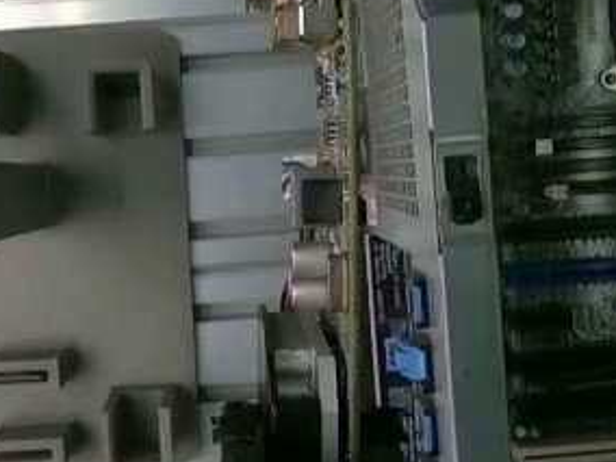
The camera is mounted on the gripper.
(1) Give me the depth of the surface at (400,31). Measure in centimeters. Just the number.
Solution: 27.5
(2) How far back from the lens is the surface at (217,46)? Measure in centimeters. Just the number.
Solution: 40.3
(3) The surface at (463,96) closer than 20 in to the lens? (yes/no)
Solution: Yes.
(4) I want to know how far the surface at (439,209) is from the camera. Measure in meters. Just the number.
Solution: 0.247
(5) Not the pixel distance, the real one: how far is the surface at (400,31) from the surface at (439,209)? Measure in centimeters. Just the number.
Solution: 6.5
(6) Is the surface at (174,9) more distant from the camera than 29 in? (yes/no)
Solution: No.
